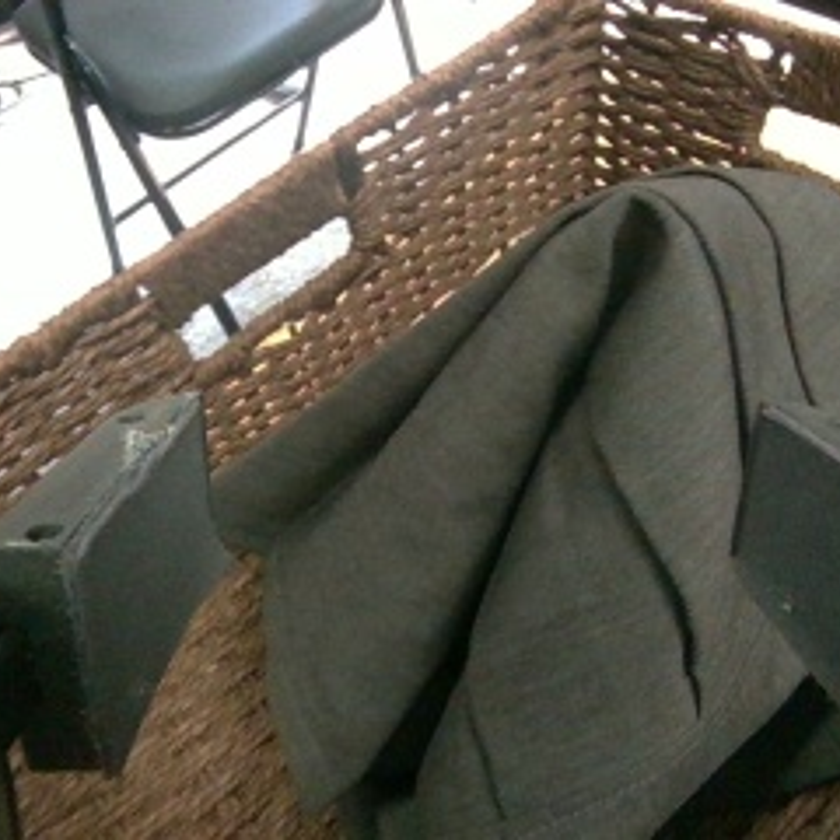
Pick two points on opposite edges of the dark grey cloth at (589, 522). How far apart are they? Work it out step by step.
Real size ~ 13.2 cm
Opposite edges: (431, 316), (751, 733)
Size in the image = sqrt((751 - 431)**2 + (733 - 316)**2) = 526 px
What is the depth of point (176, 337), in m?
0.261
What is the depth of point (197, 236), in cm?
24.6
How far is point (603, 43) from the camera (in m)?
0.326
